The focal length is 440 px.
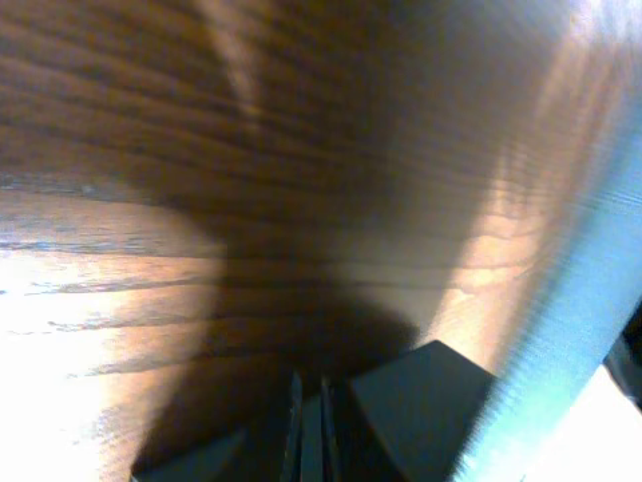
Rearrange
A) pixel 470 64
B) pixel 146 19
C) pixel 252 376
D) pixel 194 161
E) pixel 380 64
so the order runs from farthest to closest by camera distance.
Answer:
pixel 470 64 > pixel 252 376 > pixel 380 64 > pixel 194 161 > pixel 146 19

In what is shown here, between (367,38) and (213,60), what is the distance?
54 millimetres

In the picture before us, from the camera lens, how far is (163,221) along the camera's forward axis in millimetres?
105

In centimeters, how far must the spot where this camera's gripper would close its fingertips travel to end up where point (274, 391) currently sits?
8.8

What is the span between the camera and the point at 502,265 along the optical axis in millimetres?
356

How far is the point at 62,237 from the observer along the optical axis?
0.09m

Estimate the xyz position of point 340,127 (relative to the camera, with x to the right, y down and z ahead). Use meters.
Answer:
(0.006, -0.036, 0.137)

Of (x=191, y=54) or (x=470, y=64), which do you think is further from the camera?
(x=470, y=64)

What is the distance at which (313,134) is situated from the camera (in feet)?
0.43

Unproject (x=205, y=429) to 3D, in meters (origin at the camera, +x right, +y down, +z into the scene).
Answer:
(-0.041, 0.067, 0.153)

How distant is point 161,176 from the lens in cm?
9.9

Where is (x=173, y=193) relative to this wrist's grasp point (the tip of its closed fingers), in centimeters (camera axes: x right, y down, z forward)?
(-3.3, -4.5, 0.8)

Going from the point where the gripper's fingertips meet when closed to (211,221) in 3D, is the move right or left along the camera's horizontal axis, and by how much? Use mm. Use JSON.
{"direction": "left", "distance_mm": 27}

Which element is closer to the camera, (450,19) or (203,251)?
(203,251)

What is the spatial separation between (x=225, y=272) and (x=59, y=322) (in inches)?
1.75

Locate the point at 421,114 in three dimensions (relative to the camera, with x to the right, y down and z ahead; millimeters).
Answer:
(39, -49, 169)

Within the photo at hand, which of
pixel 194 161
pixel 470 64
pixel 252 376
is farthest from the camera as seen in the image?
pixel 470 64

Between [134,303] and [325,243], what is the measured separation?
2.80 inches

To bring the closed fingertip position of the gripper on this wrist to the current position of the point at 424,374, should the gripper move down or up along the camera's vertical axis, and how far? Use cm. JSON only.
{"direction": "down", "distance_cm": 3.7}

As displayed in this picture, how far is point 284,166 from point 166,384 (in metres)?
0.07

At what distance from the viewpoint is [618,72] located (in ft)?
1.21

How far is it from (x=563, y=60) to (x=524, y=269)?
0.721 feet

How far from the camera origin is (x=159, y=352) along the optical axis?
0.401 feet

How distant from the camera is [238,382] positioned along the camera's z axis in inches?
6.13

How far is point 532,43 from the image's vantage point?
0.714ft

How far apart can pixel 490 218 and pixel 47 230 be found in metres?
0.26
